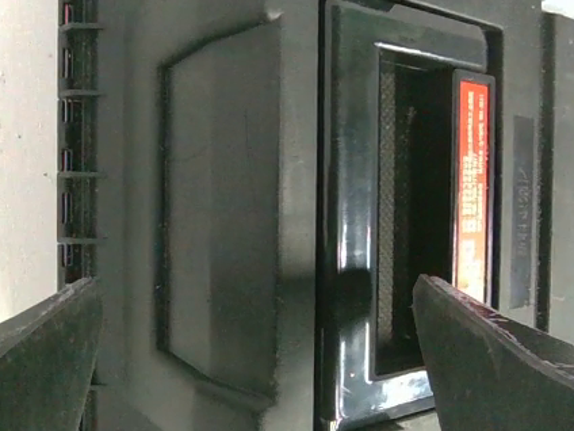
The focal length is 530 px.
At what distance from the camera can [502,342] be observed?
0.10m

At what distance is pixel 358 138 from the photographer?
0.482ft

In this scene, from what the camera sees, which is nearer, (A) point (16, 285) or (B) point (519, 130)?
(B) point (519, 130)

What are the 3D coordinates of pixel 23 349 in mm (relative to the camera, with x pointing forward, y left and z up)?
(96, 49, -25)

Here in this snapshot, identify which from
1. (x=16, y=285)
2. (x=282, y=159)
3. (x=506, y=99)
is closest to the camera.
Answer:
(x=282, y=159)

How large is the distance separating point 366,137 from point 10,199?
8.42 inches

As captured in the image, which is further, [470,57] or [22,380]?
[470,57]

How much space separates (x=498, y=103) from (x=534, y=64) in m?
0.03

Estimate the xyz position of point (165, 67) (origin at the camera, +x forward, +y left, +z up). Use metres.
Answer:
(0.164, 0.038, 0.046)

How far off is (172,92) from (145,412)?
104 mm

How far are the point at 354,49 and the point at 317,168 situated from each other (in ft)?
0.12

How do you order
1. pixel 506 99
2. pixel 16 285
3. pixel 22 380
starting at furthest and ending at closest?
pixel 16 285, pixel 506 99, pixel 22 380

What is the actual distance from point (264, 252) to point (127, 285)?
0.07 metres

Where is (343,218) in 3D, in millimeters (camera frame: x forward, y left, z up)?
(143, -15, -1)

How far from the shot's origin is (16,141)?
0.917 ft

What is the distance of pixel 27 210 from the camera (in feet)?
0.93

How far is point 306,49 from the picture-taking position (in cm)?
13.8

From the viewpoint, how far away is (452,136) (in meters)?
0.17

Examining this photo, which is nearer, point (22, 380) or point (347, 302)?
point (22, 380)

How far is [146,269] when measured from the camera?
0.552 feet

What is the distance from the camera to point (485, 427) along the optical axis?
0.10 m

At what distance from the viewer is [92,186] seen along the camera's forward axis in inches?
7.53

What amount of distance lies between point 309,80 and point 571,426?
0.10 meters
